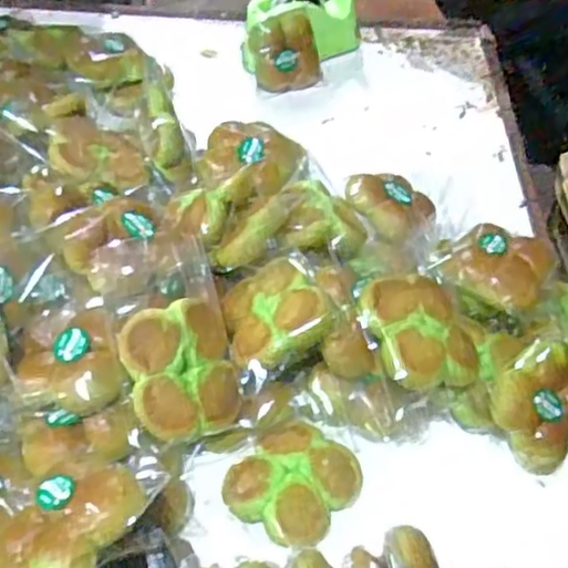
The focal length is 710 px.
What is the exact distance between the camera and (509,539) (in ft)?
2.242

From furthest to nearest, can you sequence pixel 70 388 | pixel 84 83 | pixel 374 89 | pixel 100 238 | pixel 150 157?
pixel 374 89
pixel 84 83
pixel 150 157
pixel 100 238
pixel 70 388

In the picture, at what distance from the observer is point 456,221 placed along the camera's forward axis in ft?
3.043

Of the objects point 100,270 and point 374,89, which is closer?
point 100,270

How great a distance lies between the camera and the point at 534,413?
0.689 m

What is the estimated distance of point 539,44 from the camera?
4.161 ft

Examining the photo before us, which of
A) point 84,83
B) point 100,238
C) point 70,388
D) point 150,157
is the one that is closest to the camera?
point 70,388

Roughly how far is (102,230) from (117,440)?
0.694 feet

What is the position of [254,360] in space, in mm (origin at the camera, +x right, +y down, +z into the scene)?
(-29, 73, 677)

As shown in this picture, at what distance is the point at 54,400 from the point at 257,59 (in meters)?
0.692

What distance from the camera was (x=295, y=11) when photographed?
1.117 metres

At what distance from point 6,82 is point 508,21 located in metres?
0.871

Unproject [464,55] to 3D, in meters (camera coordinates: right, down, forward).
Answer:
(0.311, -0.392, 1.234)

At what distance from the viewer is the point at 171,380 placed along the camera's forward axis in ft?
2.142

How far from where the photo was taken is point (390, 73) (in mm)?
1198

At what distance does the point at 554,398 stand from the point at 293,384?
258mm

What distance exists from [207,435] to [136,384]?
0.082 meters

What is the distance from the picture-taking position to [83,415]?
64.3 centimetres

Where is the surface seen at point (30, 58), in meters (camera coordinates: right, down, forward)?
(-0.382, -0.340, 1.079)

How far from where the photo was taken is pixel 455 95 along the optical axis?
1163 mm

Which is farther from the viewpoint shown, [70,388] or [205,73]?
[205,73]

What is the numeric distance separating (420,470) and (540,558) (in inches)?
5.45
